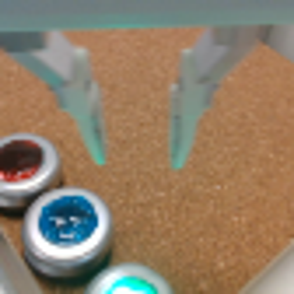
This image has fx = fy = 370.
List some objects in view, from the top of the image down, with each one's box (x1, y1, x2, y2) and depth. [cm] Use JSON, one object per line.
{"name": "blue silver round button", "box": [0, 133, 60, 210], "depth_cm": 31.8}
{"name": "blue silver round button", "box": [21, 189, 112, 276], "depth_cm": 27.6}
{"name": "blue silver round button", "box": [84, 262, 172, 294], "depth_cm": 25.6}

